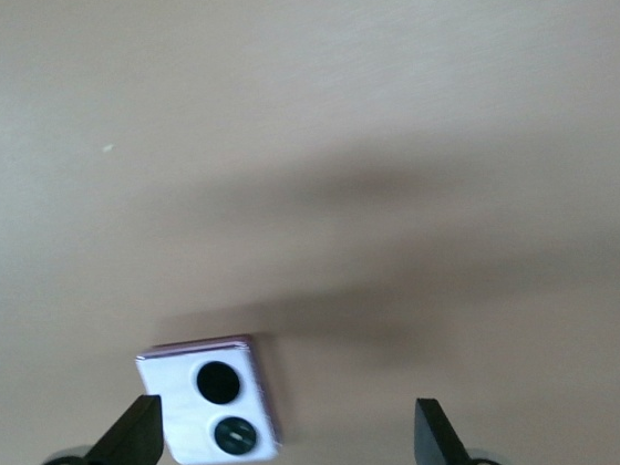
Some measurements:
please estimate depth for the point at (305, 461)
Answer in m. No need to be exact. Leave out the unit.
0.29

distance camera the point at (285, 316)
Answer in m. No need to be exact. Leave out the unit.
0.27

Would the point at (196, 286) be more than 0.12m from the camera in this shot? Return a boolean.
True

